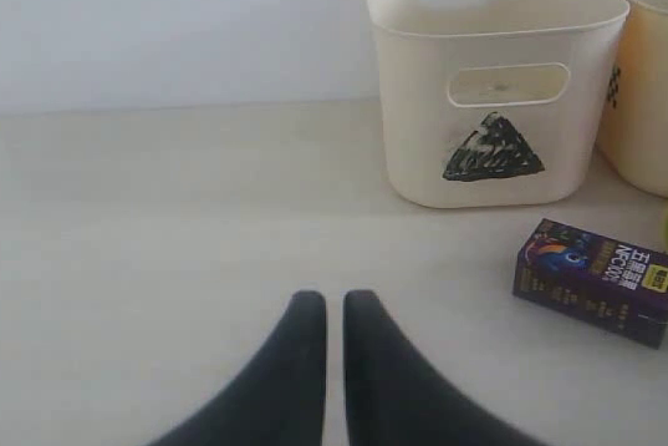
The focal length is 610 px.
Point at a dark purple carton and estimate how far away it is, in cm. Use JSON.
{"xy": [617, 285], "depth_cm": 35.2}
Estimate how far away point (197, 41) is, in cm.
67.3
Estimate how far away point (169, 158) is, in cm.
60.3
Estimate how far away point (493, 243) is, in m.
0.448
